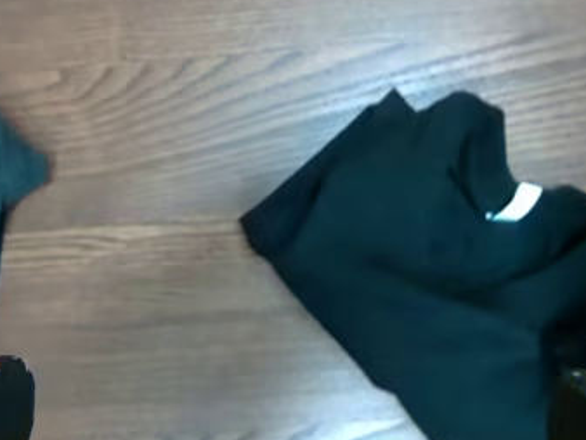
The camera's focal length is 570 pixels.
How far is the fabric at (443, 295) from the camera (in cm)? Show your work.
True span ≈ 19.3 cm
Edge pixels: (364, 370), (558, 189)
Apparent span = √((558 − 364)² + (370 − 189)²) = 265 px
Distance from the camera = focal length × true span / apparent span = 570 × 19.3 / 265 = 41.5 cm
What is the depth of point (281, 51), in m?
0.432
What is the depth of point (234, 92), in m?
0.430
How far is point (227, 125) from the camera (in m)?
0.429
